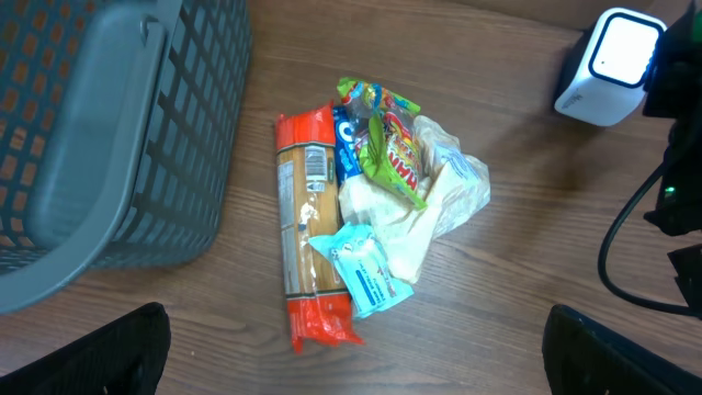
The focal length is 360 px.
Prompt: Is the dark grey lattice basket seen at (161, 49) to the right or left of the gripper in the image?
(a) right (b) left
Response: b

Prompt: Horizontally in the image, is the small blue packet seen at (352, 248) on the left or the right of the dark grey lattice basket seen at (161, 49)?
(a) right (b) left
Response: a

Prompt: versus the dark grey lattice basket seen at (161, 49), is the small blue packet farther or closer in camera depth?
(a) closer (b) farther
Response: b

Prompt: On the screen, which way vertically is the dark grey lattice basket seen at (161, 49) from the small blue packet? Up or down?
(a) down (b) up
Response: b

